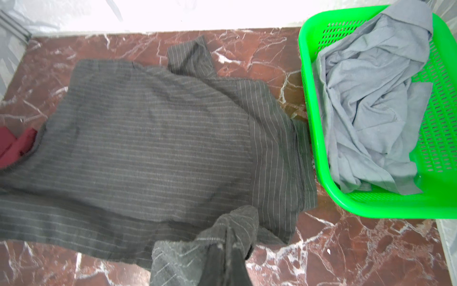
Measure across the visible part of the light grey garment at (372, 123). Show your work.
Real span ~ 31.2 cm
Endpoints: (372, 183), (373, 18)
Span in pixels = sqrt((373 - 372)**2 + (183 - 18)**2) = 165 px
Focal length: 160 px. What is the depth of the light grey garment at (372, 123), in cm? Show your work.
Depth = focal length * real span / span in pixels = 160 * 31.2 / 165 = 30.3 cm
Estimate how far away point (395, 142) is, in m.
0.30
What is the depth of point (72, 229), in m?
0.34
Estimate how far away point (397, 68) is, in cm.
32.3
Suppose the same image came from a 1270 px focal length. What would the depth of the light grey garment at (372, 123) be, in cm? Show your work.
Depth = focal length * real span / span in pixels = 1270 * 31.2 / 165 = 240.1 cm
